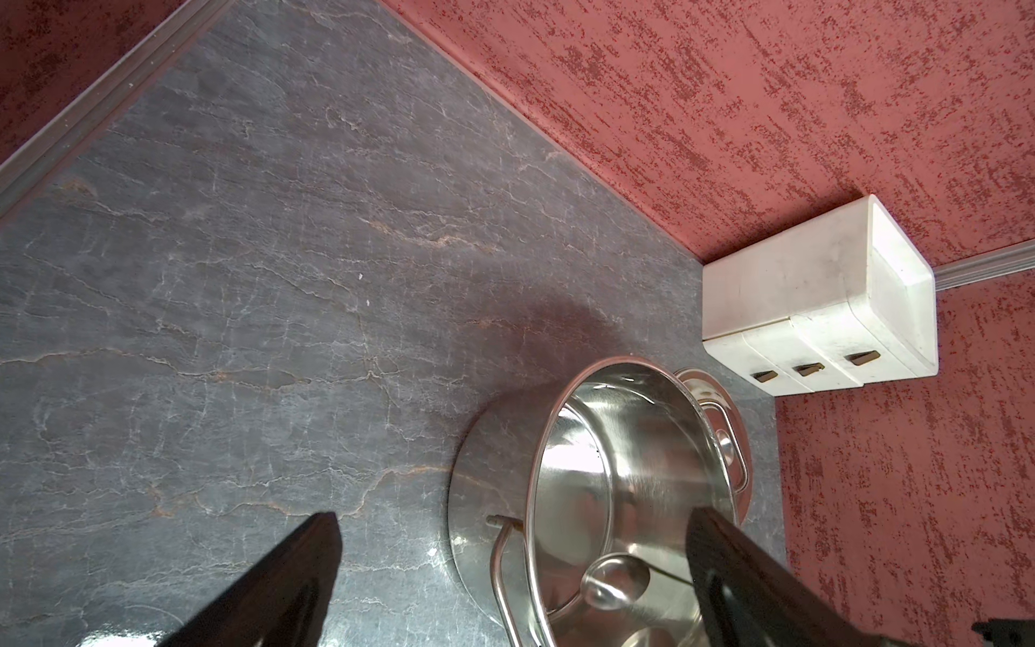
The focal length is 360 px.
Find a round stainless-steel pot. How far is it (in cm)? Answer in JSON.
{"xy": [591, 463], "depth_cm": 49.7}
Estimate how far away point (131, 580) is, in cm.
26.0
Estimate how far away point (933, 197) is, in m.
0.589
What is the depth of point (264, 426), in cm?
32.2
